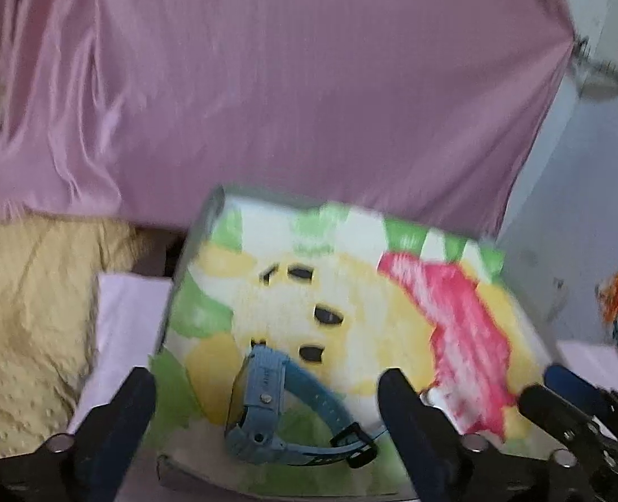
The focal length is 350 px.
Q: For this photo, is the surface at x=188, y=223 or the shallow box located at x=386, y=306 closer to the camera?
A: the shallow box located at x=386, y=306
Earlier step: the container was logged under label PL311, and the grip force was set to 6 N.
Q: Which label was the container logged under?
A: The container was logged under label PL311.
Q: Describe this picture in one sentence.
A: A blue watch lies in a shallow box with a colorful yellow, green and pink pattern, with pinkish-purple fabric hanging behind it and dark gripper parts in the foreground.
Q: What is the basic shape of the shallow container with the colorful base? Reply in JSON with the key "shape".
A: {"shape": "rectangular"}
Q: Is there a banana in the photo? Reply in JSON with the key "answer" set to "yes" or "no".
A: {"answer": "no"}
